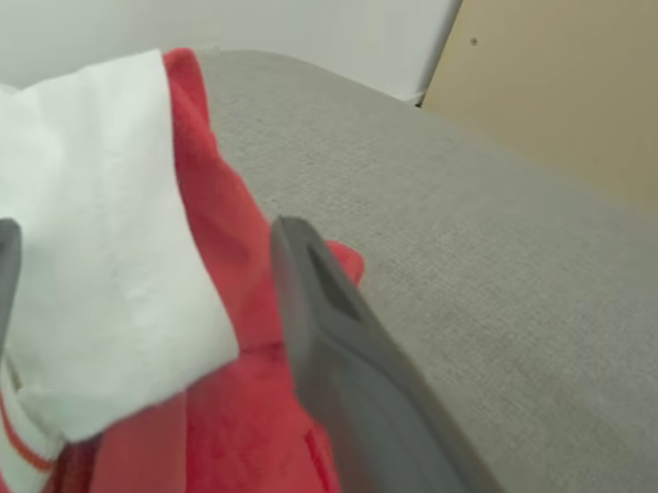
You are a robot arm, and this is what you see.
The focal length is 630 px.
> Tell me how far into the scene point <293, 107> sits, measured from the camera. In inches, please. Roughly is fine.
Approximately 21 in
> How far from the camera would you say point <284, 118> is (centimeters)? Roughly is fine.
Approximately 50 cm
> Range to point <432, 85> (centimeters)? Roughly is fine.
Approximately 130 cm
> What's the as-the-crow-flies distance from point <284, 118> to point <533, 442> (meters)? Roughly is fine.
Approximately 0.30 m
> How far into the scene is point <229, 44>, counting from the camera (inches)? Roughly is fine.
Approximately 31 in
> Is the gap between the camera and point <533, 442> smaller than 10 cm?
Nope
